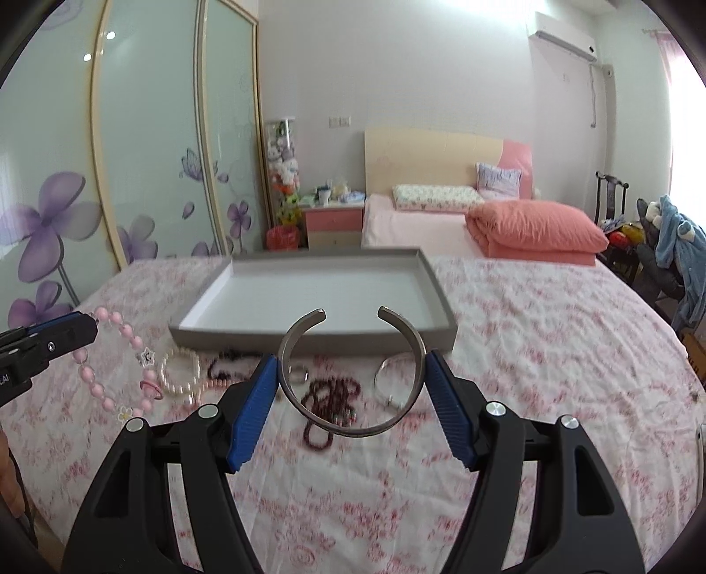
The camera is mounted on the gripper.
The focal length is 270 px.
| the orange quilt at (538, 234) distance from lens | 98 centimeters |
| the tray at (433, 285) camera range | 35 centimeters |
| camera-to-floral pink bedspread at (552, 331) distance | 28 centimeters |
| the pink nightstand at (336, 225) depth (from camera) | 202 centimeters |
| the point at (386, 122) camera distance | 191 centimeters |
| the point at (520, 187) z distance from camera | 191 centimeters |
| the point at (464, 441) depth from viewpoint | 6 centimeters |
